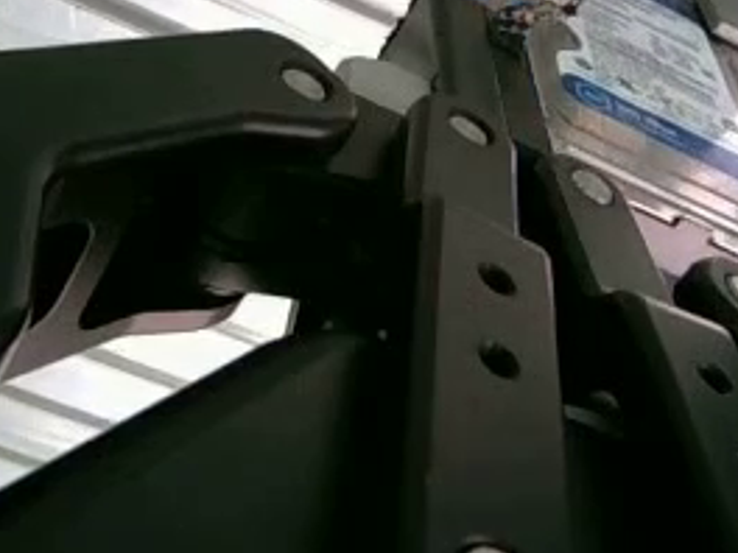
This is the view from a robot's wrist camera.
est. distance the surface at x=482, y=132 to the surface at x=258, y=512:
6.3 cm
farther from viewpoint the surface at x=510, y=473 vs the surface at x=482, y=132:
the surface at x=482, y=132
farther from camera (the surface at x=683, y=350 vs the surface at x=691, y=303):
the surface at x=691, y=303
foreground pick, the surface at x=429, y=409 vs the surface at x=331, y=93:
the surface at x=429, y=409
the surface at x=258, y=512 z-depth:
7.3 cm
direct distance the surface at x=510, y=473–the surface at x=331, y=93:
5.4 cm
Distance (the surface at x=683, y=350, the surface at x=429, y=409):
3.1 cm
